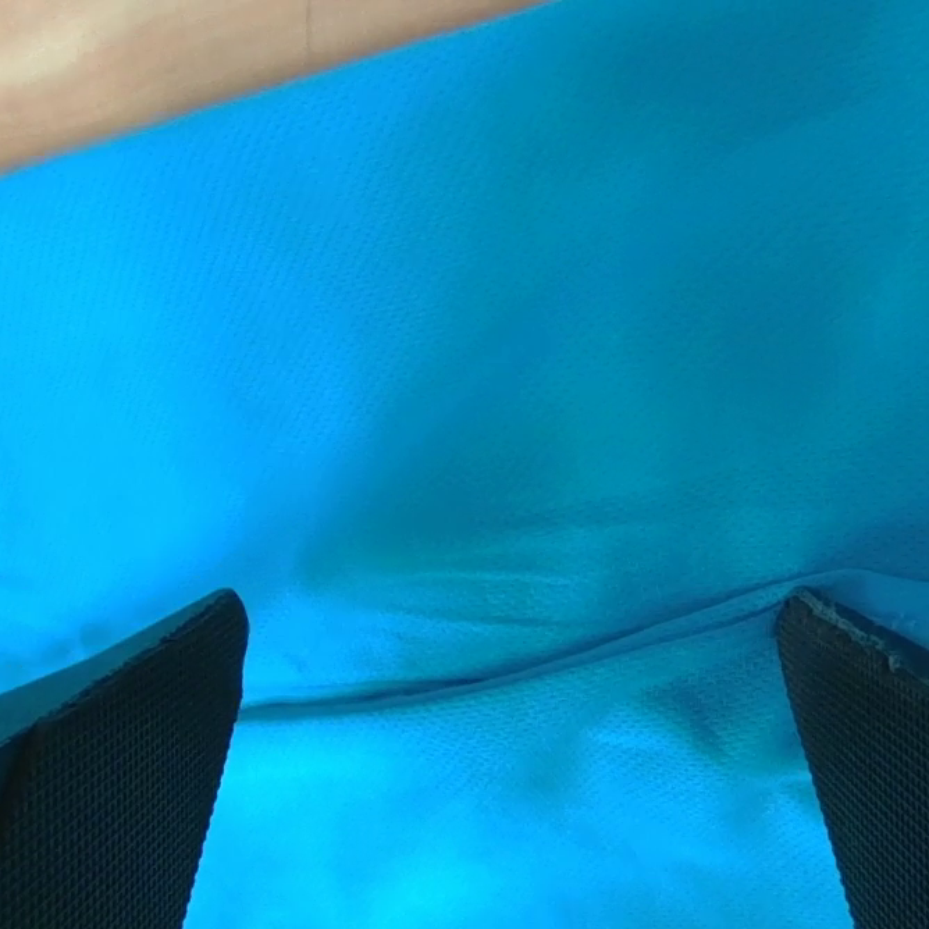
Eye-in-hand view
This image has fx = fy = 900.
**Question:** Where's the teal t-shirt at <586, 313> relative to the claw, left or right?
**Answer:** right

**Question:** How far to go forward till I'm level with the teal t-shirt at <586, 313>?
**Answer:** approx. 3.0 cm

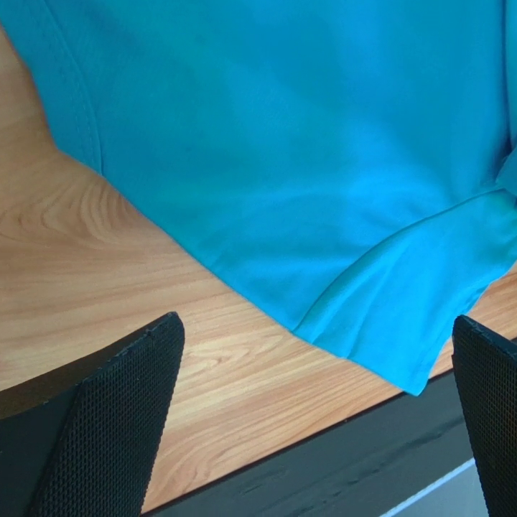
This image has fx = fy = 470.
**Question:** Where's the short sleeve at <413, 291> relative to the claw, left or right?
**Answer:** right

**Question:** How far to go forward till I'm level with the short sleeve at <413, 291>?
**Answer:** approx. 8.8 cm

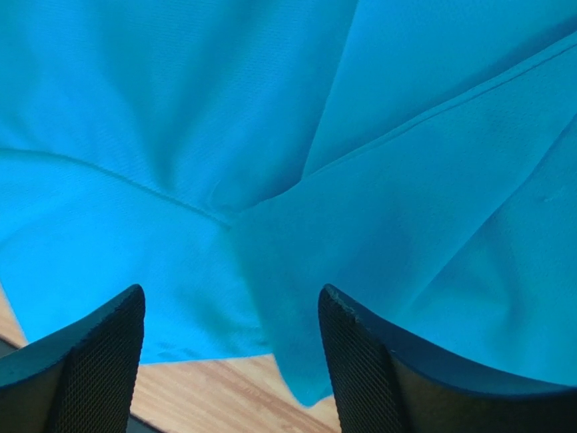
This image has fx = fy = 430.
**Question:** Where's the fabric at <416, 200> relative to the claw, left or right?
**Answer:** right

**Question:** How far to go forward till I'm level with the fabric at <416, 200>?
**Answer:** approx. 2.7 cm

